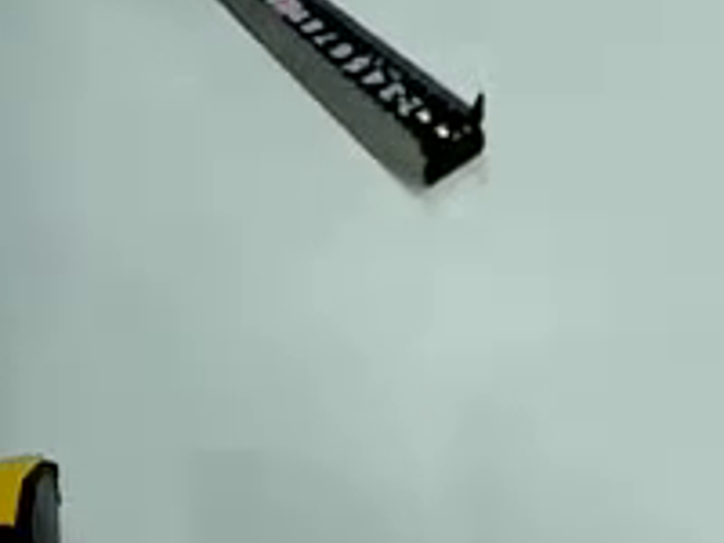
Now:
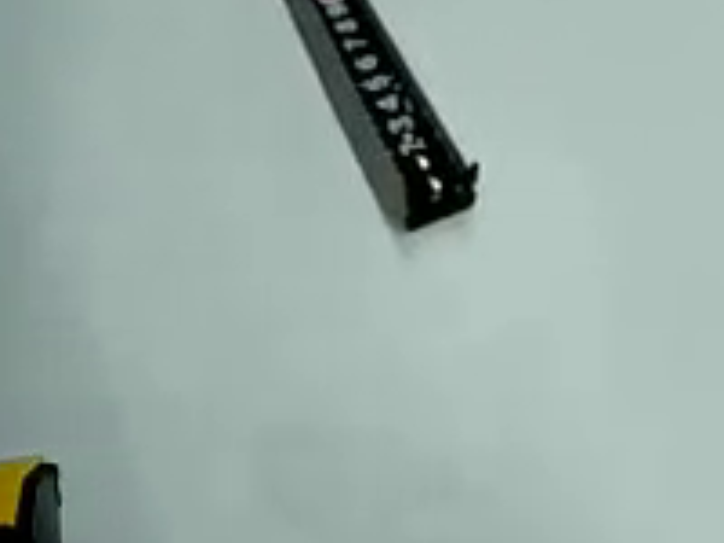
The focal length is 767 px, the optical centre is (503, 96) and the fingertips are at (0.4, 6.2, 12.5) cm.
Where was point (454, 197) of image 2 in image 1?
[465, 139]
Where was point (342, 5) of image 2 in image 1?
[302, 11]
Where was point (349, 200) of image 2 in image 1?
[351, 171]
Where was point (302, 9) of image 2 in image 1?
[262, 25]
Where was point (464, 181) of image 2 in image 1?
[471, 121]
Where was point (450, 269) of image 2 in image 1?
[469, 209]
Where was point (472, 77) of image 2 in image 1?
[444, 46]
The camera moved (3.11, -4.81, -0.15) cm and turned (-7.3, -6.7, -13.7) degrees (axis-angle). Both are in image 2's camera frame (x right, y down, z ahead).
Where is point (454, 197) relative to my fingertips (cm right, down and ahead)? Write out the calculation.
Same point in image 1: (465, 139)
Lens distortion: small
Without the rotation = (465, 139) rotated by (7.3, 6.7, 13.7) degrees = (557, 42)
Shift in y = 42 - 197 = -155 px
Pixels from centre = 42 - 96 = -54 px
Depth = (focal length × move down - pixels from centre × move ahead) / shift = (767 × (-4.81) - (-54) × (-0.15)) / (-155) = (-3689.27 - 8.1) / (-155) = -3697.37 / (-155) = 23.9 cm
Right of the camera = (x - centre x) × depth / focal length = (454 - 503) × 23.9 / 767 = -1.5 cm
Down from the camera = (y - centre y) × depth / focal length = (197 - 96) × 23.9 / 767 = 3.1 cm
From the fingertips = (right, down, depth) - fingertips = (-1.5, 3.1, 23.9) - (0.4, 6.2, 12.5) = (-1.9, -3.1, 11.4) cm
Is that point where the fingertips would close? no
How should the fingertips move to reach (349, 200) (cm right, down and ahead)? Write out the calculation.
Same point in image 1: (351, 171)
Lens distortion: small
Without the rotation = (351, 171) rotated by (7.3, 6.7, 13.7) degrees = (440, 47)
Shift in y = 47 - 200 = -153 px
Pixels from centre = 47 - 96 = -49 px
Depth = (focal length × move down - pixels from centre × move ahead) / shift = (767 × (-4.81) - (-49) × (-0.15)) / (-153) = (-3689.27 - 7.35) / (-153) = -3696.62 / (-153) = 24.2 cm
Right of the camera = (x - centre x) × depth / focal length = (349 - 503) × 24.2 / 767 = -4.9 cm
Down from the camera = (y - centre y) × depth / focal length = (200 - 96) × 24.2 / 767 = 3.3 cm
From the fingertips = (right, down, depth) - fingertips = (-4.9, 3.3, 24.2) - (0.4, 6.2, 12.5) = (-5.3, -2.9, 11.7) cm
Is that point where the fingertips would close? no
